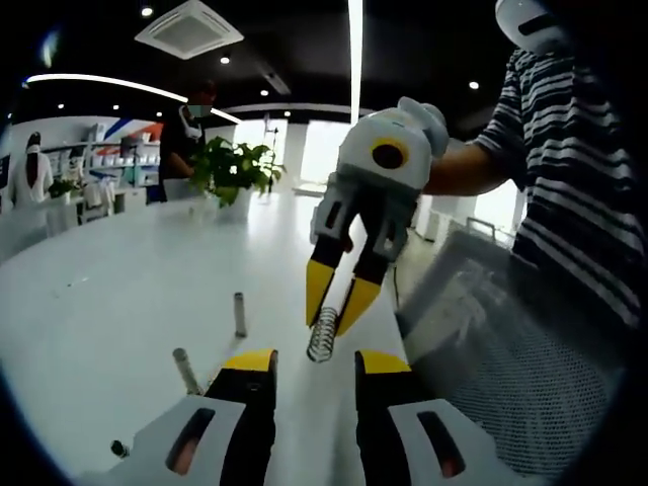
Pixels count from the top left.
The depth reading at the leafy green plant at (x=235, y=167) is 0.715 meters.
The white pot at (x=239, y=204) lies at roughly 0.753 meters from the camera.
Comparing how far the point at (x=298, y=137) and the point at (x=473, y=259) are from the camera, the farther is the point at (x=298, y=137).
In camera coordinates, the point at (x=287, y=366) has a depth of 0.203 meters.
